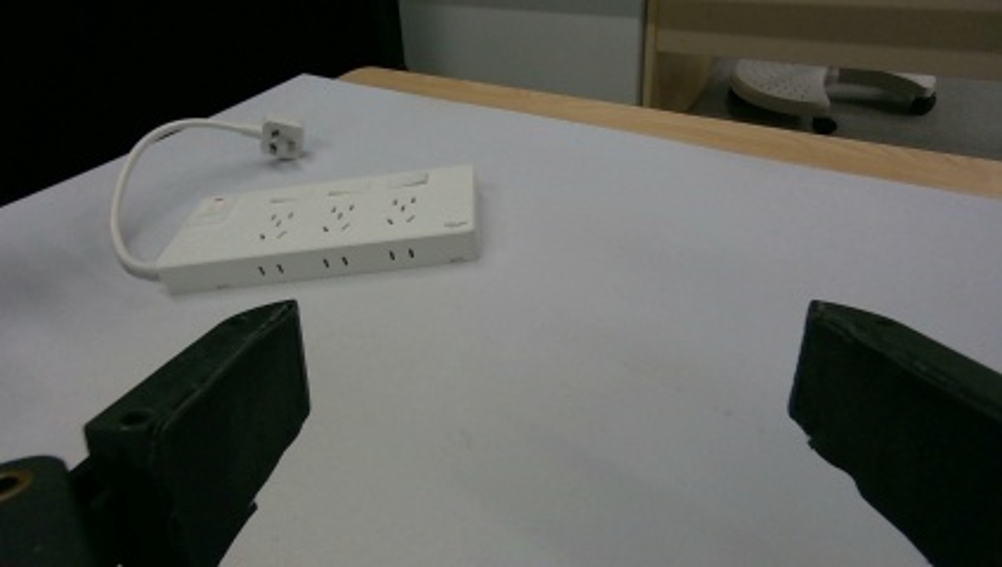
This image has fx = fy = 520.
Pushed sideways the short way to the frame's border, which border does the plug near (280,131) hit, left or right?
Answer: Left.
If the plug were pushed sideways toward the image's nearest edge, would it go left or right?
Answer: Left.
